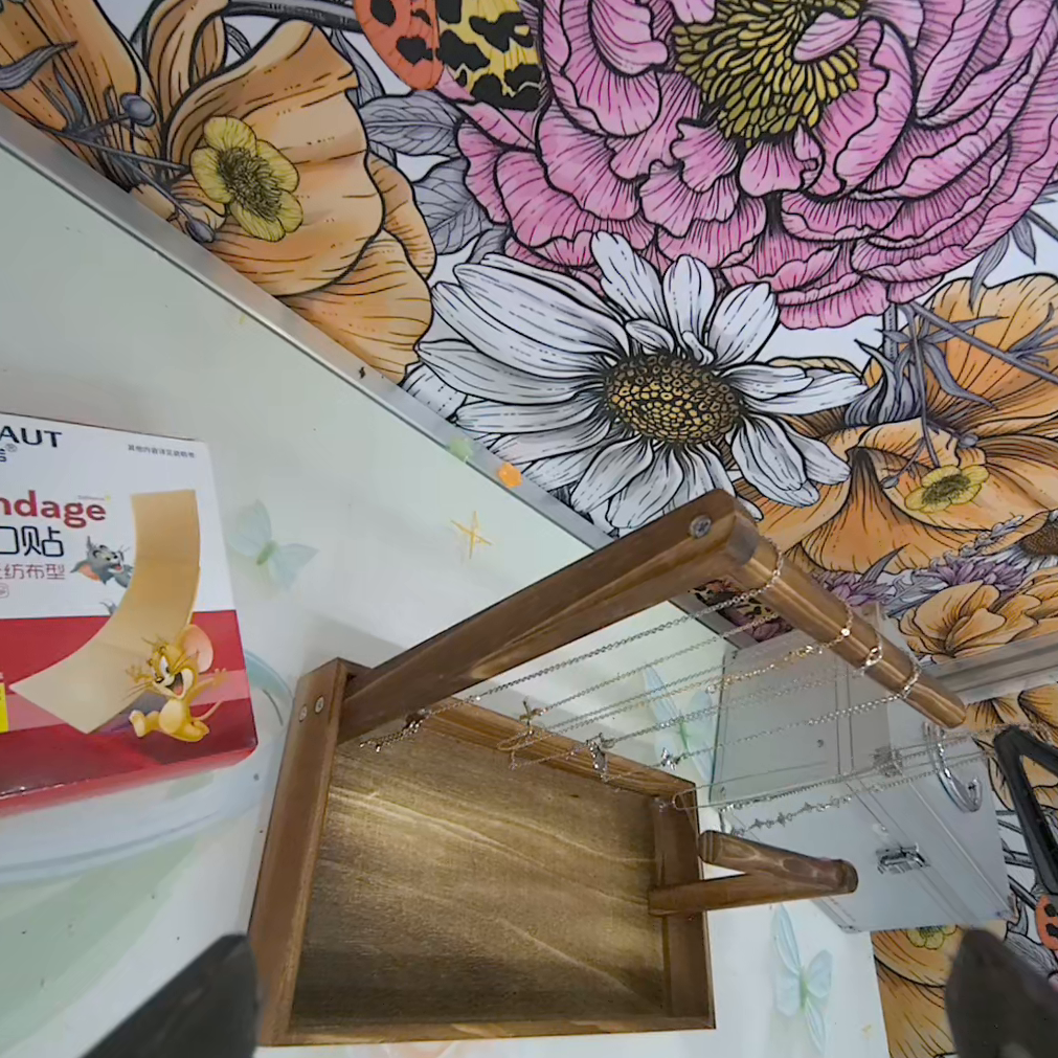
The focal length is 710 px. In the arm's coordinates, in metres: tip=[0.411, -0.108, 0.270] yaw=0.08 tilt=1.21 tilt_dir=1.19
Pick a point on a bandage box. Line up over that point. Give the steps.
Bandage box: pixel (59, 666)
Going straight down, the gripper lands at: (35, 1001)
Error right in the picture ≈ -0.036 m, ignoring height (the point only appears right of the landing spot because of the viewpoint)
Error up in the picture ≈ 0.095 m
Picture right, in the arm's axes = (cos(yaw), sin(yaw)) = (cos(0.08), sin(0.08)) = (0.997, 0.080)
Picture up, in the arm's axes = (-sin(yaw), cos(yaw)) = (-0.080, 0.997)
Move = error right * picture right + error up * picture up = -0.036 * (0.997, 0.080) + 0.095 * (-0.080, 0.997) = (-0.043, 0.092) m
Target = tip + move = (0.411, -0.108) + (-0.043, 0.092) = (0.368, -0.016) m
Distance to move = sqrt((-0.043)^2 + 0.092^2) = 0.102 m
Lined up before the move (within 0.02 m)? 0.102 >= 0.02, so no
